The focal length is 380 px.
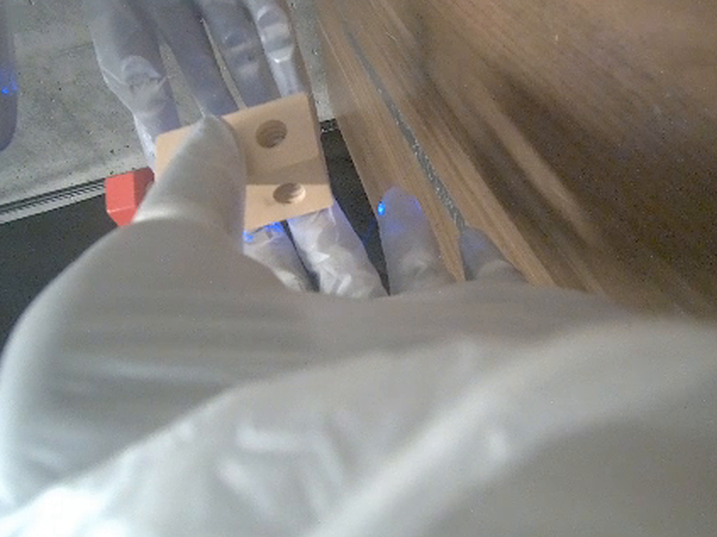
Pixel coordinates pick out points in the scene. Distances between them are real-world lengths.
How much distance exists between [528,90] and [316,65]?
67.8 centimetres

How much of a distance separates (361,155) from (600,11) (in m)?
0.511

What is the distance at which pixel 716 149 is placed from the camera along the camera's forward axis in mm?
109

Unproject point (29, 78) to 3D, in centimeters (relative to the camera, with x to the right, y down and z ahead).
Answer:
(-57.7, -30.6, 65.1)

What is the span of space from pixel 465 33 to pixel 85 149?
2.744 ft

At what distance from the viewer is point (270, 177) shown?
0.400 ft

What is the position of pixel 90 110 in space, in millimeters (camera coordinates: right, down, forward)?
(-517, -279, 718)

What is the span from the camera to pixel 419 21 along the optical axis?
0.905 ft

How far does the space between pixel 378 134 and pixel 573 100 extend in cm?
34.0

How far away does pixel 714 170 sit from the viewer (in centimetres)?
11.1

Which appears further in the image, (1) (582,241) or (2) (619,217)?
(1) (582,241)

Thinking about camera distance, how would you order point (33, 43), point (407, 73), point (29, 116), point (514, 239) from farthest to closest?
point (29, 116)
point (33, 43)
point (407, 73)
point (514, 239)

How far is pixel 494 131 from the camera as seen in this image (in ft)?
0.720

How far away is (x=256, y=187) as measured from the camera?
0.400 ft

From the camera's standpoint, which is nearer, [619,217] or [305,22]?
[619,217]

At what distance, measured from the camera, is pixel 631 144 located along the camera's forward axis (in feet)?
0.442

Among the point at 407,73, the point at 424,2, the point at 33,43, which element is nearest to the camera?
the point at 424,2

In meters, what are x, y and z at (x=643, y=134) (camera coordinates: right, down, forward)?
(0.097, -0.042, 0.130)

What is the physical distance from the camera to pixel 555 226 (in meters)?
0.189

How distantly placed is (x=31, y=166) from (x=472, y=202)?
91.0 centimetres

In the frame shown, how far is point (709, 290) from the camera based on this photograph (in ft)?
0.400

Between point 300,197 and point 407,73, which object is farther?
point 407,73

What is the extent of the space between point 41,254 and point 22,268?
0.119 feet
